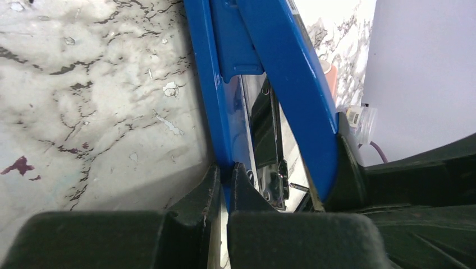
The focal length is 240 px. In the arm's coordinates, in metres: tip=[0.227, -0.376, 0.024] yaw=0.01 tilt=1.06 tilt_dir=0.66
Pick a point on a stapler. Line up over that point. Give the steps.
Stapler: pixel (280, 73)
Where the gripper would land: (214, 163)
Offset right in the image ≈ 0.000 m
Offset up in the image ≈ 0.058 m
Image right, in the arm's axes = (cos(yaw), sin(yaw)) = (cos(0.01), sin(0.01)) = (1.000, 0.010)
Image up, in the arm's axes = (-sin(yaw), cos(yaw)) = (-0.010, 1.000)
Move = offset right × image right + offset up × image up = 0.000 × (1.000, 0.010) + 0.058 × (-0.010, 1.000) = (-0.001, 0.058) m
Target = tip + move = (0.227, -0.376) + (-0.001, 0.058) = (0.226, -0.318) m
Distance to move = √((-0.001)² + 0.058²) = 0.058 m
Lined up to begin with (within 0.02 m)? 0.058 ≥ 0.02, so no
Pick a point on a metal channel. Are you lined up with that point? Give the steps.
Metal channel: pixel (268, 147)
Where the gripper would land: (214, 163)
Offset right in the image ≈ 0.018 m
Offset up in the image ≈ 0.012 m
Image right, in the arm's axes = (cos(yaw), sin(yaw)) = (cos(0.01), sin(0.01)) = (1.000, 0.010)
Image up, in the arm's axes = (-sin(yaw), cos(yaw)) = (-0.010, 1.000)
Move = offset right × image right + offset up × image up = 0.018 × (1.000, 0.010) + 0.012 × (-0.010, 1.000) = (0.018, 0.012) m
Target = tip + move = (0.227, -0.376) + (0.018, 0.012) = (0.245, -0.364) m
Distance to move = √(0.018² + 0.012²) = 0.022 m
Lined up (within 0.02 m)? 0.022 ≥ 0.02, so no
